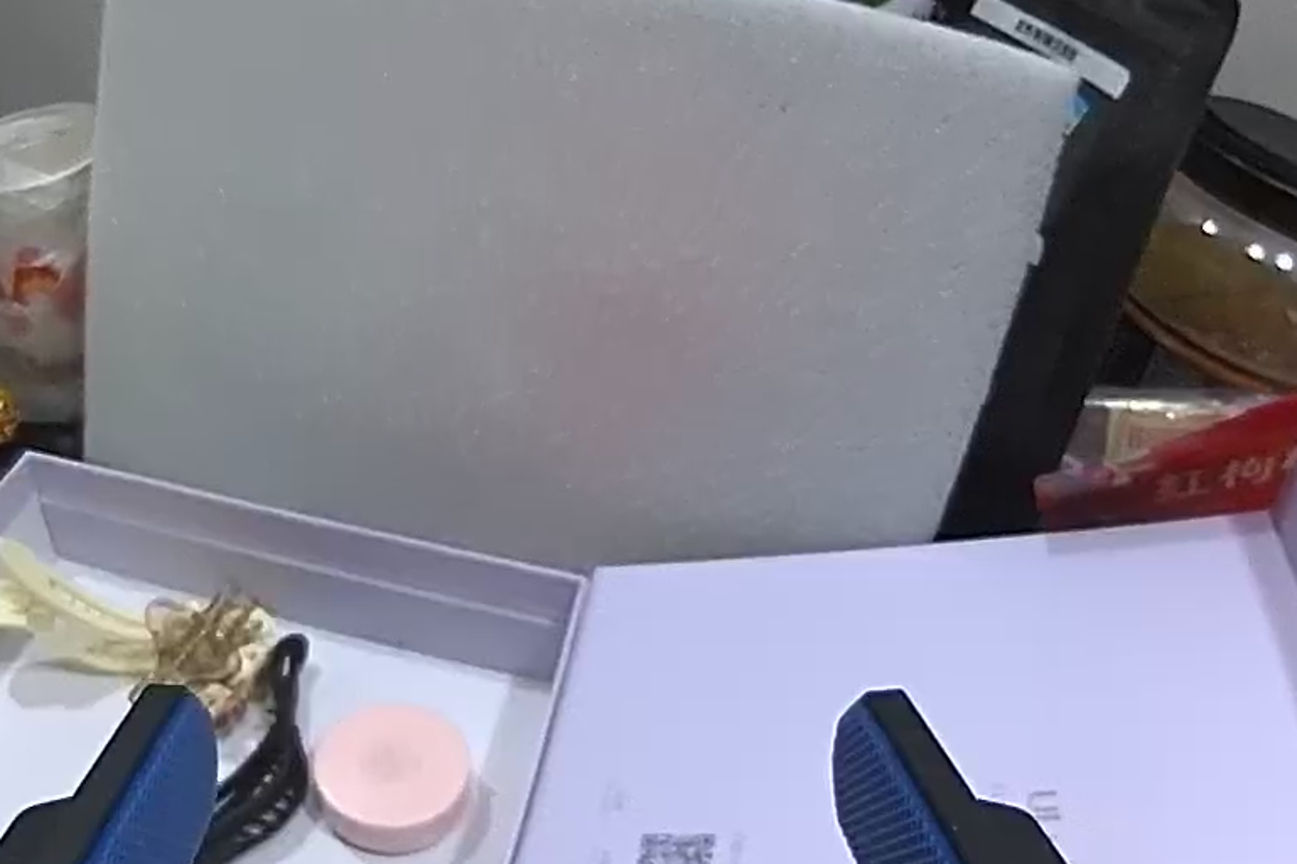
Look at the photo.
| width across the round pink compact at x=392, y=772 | 0.049 metres |
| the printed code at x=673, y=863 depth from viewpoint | 0.234 metres |
